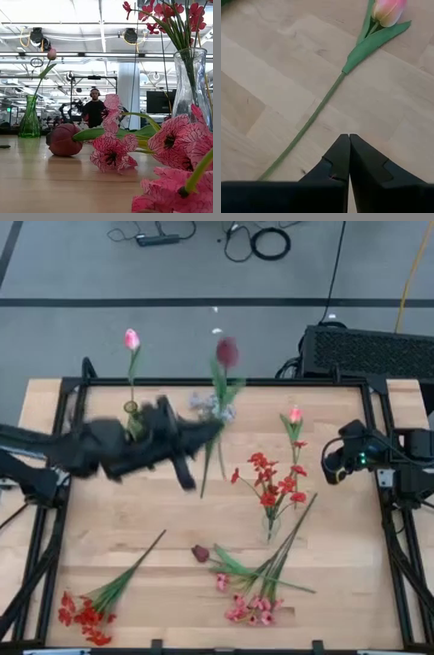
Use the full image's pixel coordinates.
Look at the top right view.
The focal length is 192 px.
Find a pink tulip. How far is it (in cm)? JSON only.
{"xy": [387, 10], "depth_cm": 21.4}
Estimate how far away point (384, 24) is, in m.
0.225
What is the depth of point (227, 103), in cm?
26.4
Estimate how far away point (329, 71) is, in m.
0.245
